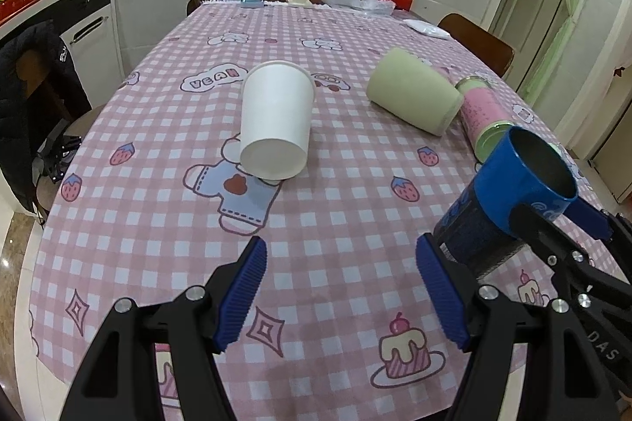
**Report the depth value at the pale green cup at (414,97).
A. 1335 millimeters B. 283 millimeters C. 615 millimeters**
B

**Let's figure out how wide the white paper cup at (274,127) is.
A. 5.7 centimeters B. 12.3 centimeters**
A

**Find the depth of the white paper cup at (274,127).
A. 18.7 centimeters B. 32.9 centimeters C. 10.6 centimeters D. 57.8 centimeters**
A

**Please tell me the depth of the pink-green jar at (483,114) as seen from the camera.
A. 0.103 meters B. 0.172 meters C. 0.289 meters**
C

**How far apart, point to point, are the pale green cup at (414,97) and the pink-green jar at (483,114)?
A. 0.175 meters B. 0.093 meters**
B

